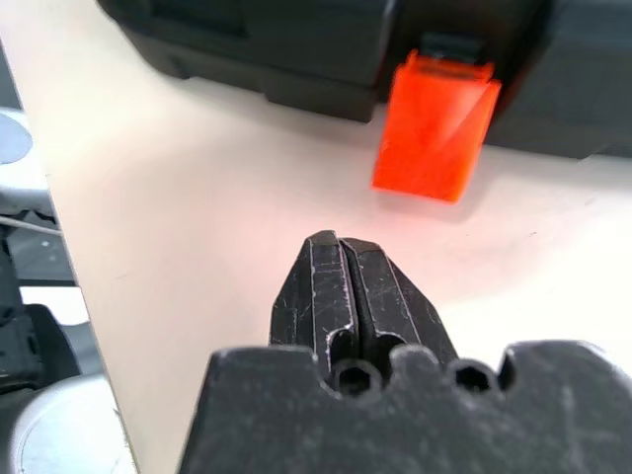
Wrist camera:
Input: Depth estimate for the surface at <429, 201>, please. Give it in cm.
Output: 14.2cm, roughly.
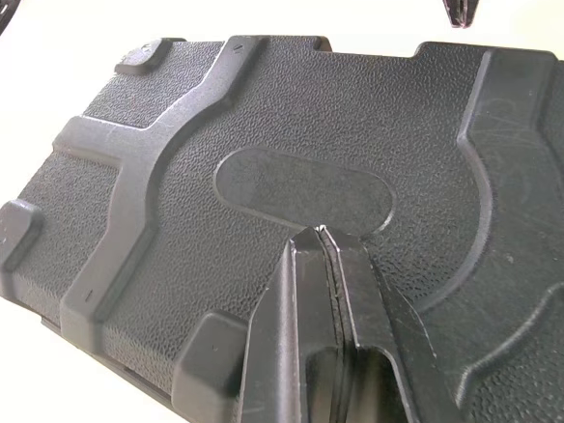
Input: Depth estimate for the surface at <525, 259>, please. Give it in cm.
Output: 9.2cm, roughly.
